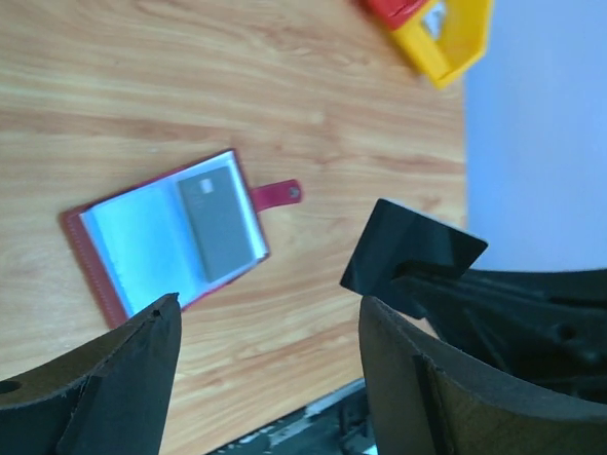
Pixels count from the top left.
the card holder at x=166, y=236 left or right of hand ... Left
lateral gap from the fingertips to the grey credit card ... 2.0 inches left
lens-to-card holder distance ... 13.0 inches
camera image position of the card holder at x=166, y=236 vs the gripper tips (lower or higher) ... Higher
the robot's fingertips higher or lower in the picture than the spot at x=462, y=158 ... Lower
